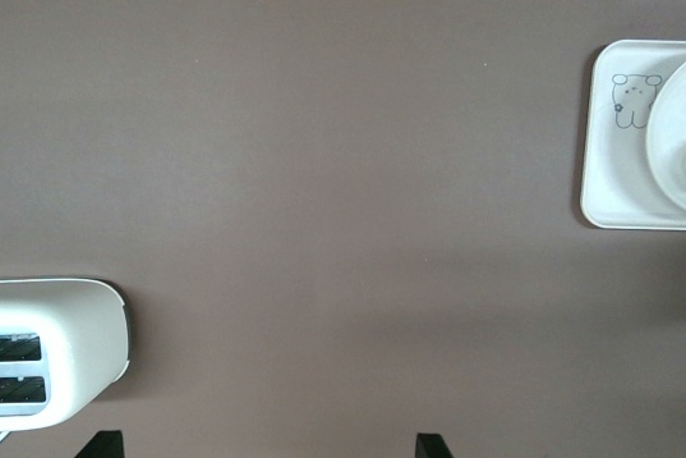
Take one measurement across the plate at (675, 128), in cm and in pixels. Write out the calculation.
Real span: about 15.1 cm
Edges: (675, 72), (675, 202)
Span in pixels = 202 - 72 = 130 px
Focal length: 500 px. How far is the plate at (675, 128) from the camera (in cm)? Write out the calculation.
Depth = focal length * real span / span in pixels = 500 * 15.1 / 130 = 58.1 cm
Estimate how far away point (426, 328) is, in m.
0.62
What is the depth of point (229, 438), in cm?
63.9
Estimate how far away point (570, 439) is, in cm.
64.5
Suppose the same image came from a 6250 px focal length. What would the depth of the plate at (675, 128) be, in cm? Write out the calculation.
Depth = focal length * real span / span in pixels = 6250 * 15.1 / 130 = 726.0 cm
